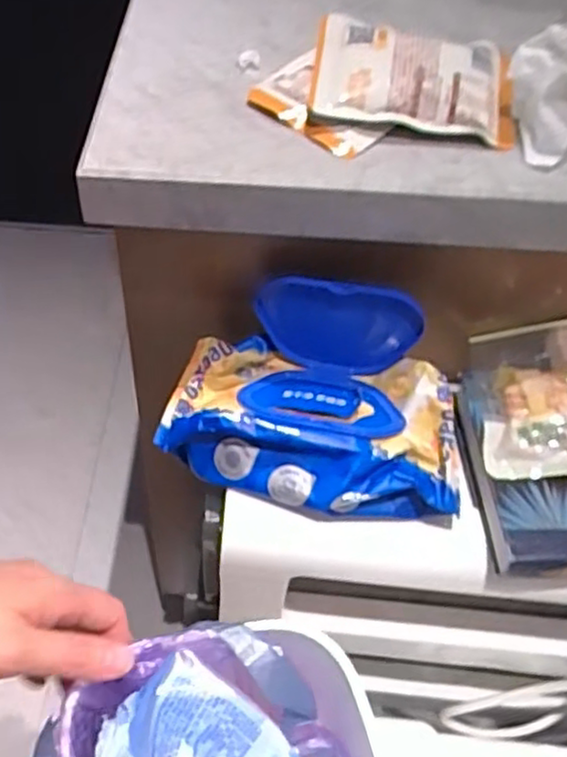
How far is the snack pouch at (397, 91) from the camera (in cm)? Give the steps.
Endpoints: (249, 91), (515, 142)
Physical size ≈ 16.8 cm
Size in the image = √((515 − 249)² + (142 − 91)²) = 271 px
Focal length ≈ 690 px
Distance = focal length × physical size ÷ size in the image = 690 × 16.8 ÷ 271 = 42.8 cm
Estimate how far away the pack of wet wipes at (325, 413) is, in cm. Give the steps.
Endpoints: (153, 438), (454, 438)
Physical size ≈ 20.1 cm
Size in the image = 454 − 153 = 301 px
Distance = focal length × physical size ÷ size in the image = 690 × 20.1 ÷ 301 = 46.1 cm
